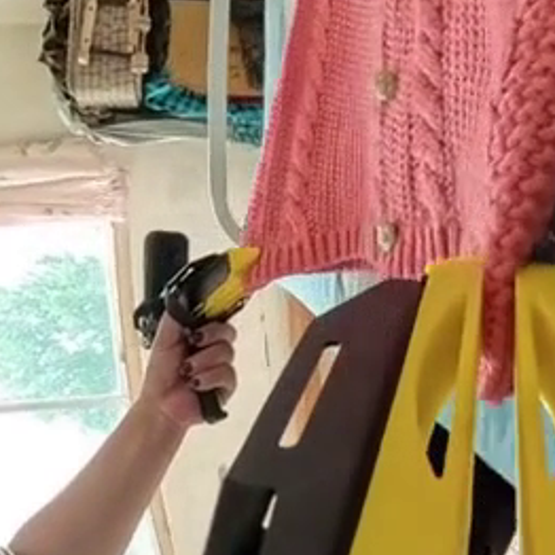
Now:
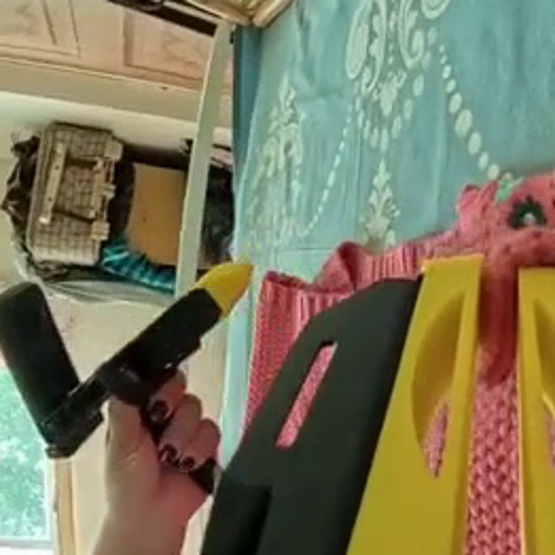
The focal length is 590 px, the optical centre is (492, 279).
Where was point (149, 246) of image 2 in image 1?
[189, 78]
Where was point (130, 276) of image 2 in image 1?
[174, 110]
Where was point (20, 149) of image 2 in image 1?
[52, 2]
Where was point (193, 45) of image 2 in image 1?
out of view
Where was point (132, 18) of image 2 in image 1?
out of view
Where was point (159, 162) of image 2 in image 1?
out of view
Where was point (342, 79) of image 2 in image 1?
out of view
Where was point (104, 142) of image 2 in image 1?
out of view
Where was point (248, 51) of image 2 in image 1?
out of view
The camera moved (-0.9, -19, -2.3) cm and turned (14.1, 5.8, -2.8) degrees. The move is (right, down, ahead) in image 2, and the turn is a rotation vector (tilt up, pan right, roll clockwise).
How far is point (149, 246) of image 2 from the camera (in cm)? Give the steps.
In image 1: (189, 78)
Lens distortion: too large to triangulate
Depth by eye ≈ 190.6 cm
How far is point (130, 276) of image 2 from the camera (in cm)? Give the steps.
In image 1: (174, 110)
Lens distortion: too large to triangulate
Depth by eye ≈ 191.9 cm
